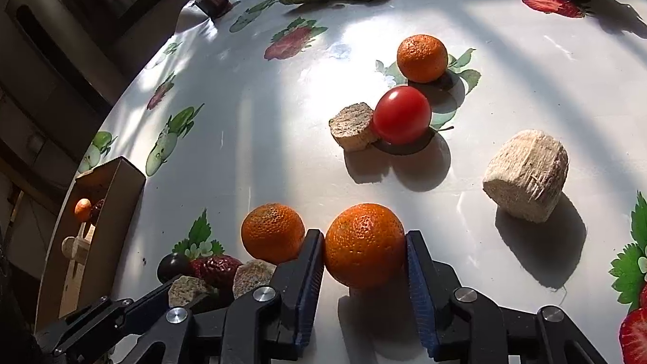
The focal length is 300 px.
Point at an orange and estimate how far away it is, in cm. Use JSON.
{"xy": [364, 250], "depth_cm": 10.5}
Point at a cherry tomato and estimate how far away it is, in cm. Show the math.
Position in the image: (401, 114)
Edges: (383, 138), (421, 92)
Apparent size = sqrt((421 - 383)^2 + (138 - 92)^2) = 60 px
True size ≈ 3.1 cm
Distance from the camera = focal length * true size / apparent size = 300 * 3.1 / 60 = 15.5 cm
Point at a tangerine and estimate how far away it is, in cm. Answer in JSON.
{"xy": [423, 57], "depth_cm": 16.8}
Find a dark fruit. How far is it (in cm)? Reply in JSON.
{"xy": [176, 264], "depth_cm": 15.0}
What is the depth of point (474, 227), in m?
0.12
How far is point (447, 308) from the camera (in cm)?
7.3
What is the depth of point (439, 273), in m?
0.09
